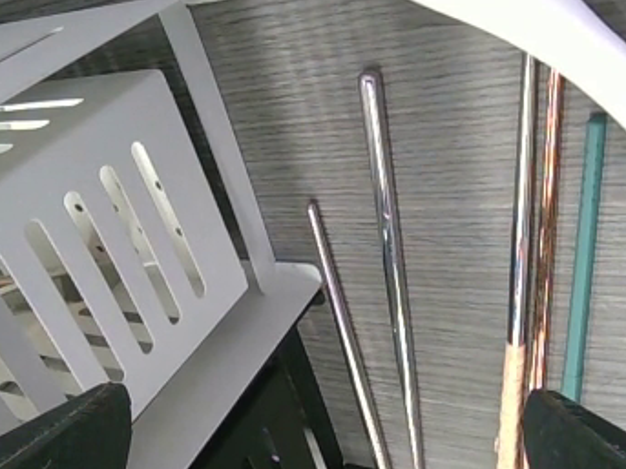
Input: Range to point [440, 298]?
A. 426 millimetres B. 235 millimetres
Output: B
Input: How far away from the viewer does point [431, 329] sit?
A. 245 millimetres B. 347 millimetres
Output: A
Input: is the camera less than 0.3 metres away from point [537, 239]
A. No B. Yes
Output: B
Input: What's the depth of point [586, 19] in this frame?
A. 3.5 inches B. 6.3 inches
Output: B
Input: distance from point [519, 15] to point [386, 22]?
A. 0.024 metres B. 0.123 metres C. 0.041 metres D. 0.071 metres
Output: C
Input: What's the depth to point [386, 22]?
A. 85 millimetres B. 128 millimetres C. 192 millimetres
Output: C
